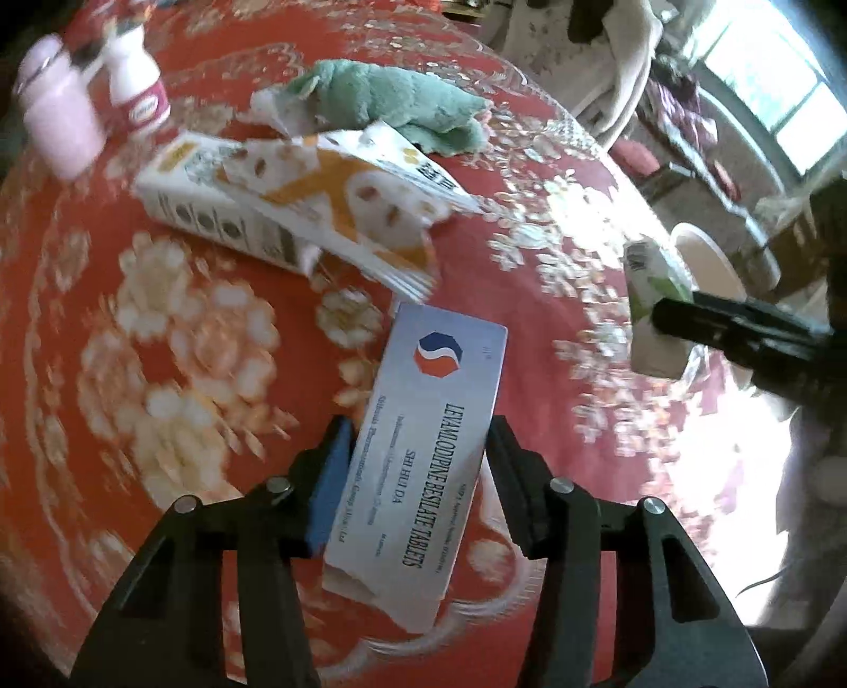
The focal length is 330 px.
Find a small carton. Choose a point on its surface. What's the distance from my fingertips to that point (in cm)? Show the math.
Where the fingertips would meet: at (418, 431), depth ~ 13.1 cm
Small carton: at (401, 517), depth ~ 9.9 cm
Forward = object depth - fingertip depth = 9.9 - 13.1 = -3.2 cm
Right of the fingertips ~ -0.6 cm
Down from the fingertips ~ 2.3 cm
Straight-line distance = sqrt(forward**2 + right**2 + down**2) = sqrt((-3.2)**2 + (-0.6)**2 + 2.3**2) = 4.0 cm
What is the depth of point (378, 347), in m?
0.15
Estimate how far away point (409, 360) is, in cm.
12.2
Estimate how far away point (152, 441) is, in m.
0.11
